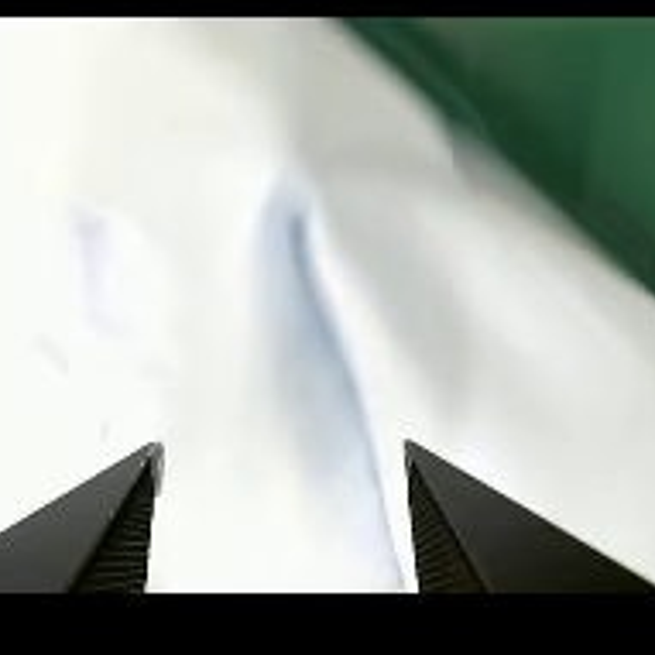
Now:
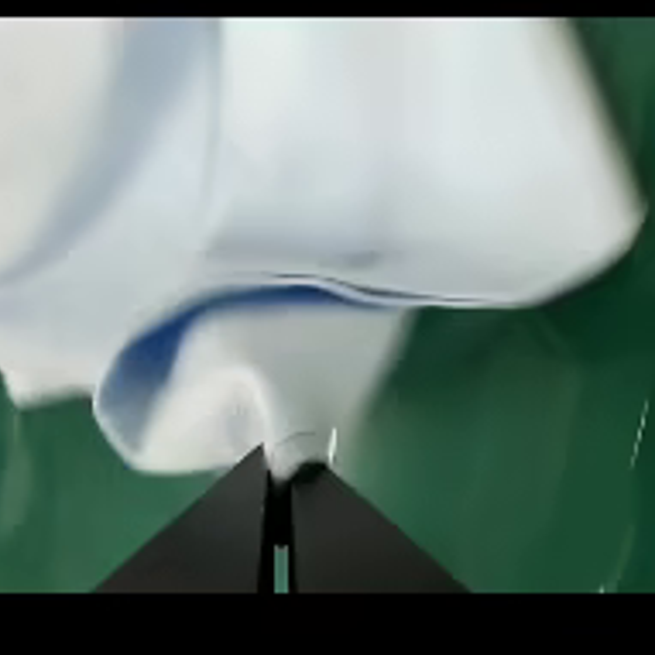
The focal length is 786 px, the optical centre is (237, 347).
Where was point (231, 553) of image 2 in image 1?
on the gripper
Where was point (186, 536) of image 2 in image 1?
on the gripper
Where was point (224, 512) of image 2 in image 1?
on the gripper
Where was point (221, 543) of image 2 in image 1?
on the gripper
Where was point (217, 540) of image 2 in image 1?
on the gripper
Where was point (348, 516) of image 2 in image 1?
on the gripper
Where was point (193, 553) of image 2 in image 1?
on the gripper
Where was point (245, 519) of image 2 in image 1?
on the gripper
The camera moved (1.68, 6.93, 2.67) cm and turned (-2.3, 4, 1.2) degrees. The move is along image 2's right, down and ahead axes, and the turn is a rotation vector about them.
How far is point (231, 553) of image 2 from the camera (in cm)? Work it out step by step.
Same point in image 1: it moves with the camera, so can't triangulate
Depth ≈ 11.5 cm
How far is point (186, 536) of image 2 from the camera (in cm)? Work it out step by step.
Same point in image 1: it moves with the camera, so can't triangulate
Depth ≈ 12.0 cm
